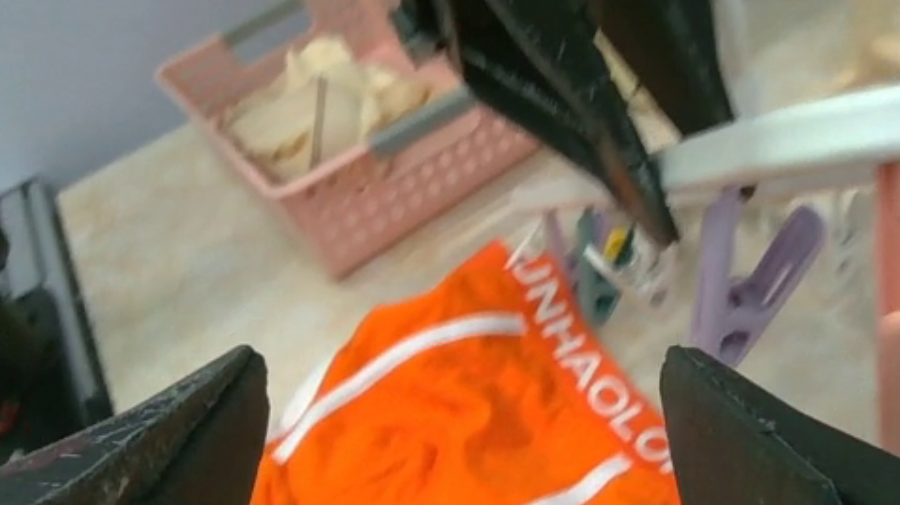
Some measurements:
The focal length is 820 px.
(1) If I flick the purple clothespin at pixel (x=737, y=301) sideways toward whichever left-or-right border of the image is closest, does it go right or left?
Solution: Right
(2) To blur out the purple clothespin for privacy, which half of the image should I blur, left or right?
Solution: Right
